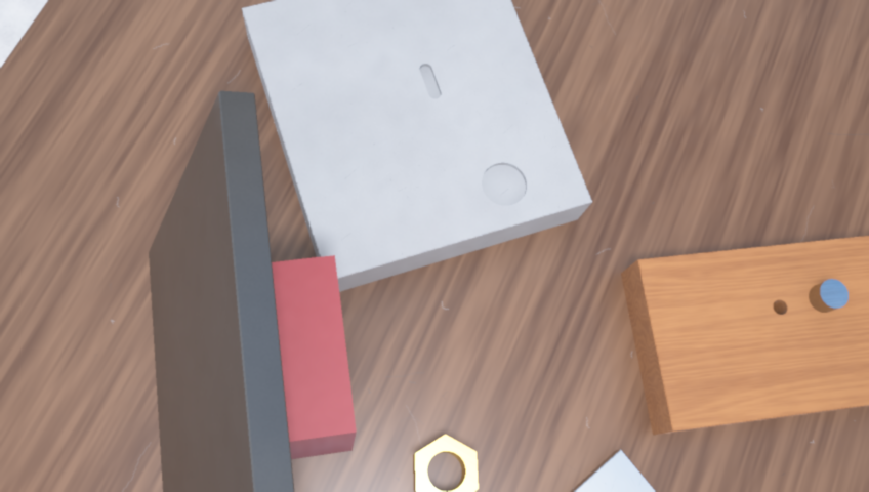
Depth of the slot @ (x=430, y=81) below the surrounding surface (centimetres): 0.3
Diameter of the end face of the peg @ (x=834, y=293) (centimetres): 1.6
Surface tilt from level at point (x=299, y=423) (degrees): 0
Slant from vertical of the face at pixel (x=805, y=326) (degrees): 90
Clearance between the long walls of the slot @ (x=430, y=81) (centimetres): 0.7
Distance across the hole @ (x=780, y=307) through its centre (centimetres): 0.8
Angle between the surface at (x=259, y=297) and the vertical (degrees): 71
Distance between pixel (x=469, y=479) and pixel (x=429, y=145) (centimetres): 18.2
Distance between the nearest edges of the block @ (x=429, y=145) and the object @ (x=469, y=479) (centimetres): 9.4
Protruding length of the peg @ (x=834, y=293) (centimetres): 1.2
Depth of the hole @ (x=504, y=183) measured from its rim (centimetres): 0.3
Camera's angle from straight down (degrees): 17
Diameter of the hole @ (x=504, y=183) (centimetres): 2.6
